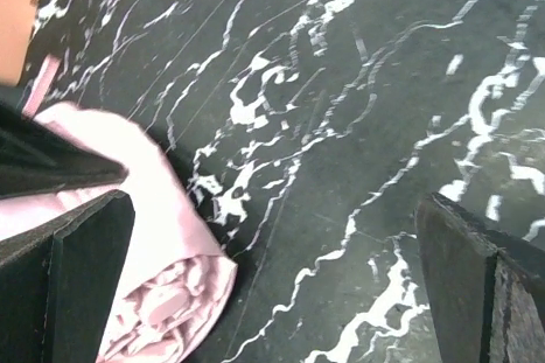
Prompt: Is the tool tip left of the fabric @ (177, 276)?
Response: no

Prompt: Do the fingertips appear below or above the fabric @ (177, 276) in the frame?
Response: above

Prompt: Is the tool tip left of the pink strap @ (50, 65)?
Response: no

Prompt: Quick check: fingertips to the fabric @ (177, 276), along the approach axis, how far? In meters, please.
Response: approx. 0.027m

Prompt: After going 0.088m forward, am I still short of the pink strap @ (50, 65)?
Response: yes

